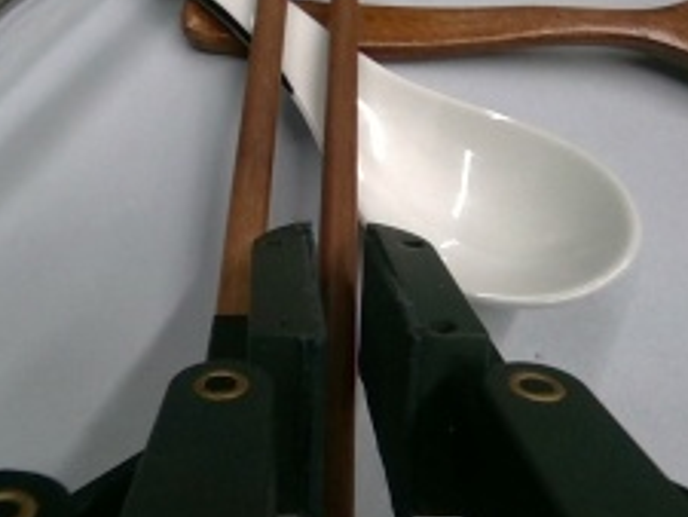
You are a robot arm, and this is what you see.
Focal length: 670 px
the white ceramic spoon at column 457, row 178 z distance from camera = 134mm
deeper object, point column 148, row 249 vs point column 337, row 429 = point column 148, row 249
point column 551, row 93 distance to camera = 161mm
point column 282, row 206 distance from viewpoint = 128mm
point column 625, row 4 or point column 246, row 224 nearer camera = point column 246, row 224
